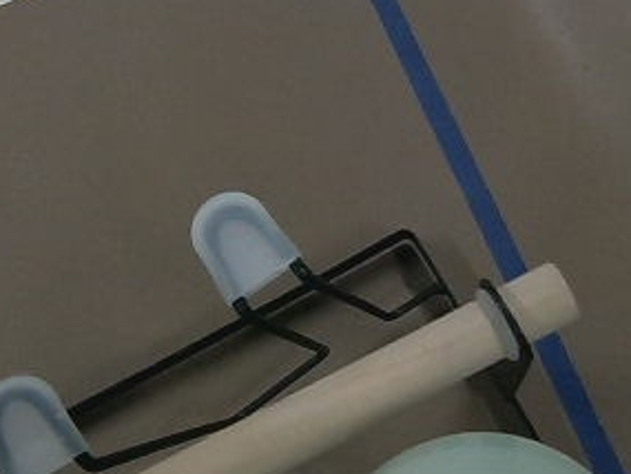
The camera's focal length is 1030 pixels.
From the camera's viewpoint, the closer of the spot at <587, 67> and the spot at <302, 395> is the spot at <302, 395>.
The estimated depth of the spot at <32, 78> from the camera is 44.7cm.
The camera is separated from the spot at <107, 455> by 40.0cm.
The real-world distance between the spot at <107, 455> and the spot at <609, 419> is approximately 18.8cm.
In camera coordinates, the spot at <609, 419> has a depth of 38.0cm.
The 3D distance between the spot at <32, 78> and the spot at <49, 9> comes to 3.2cm.
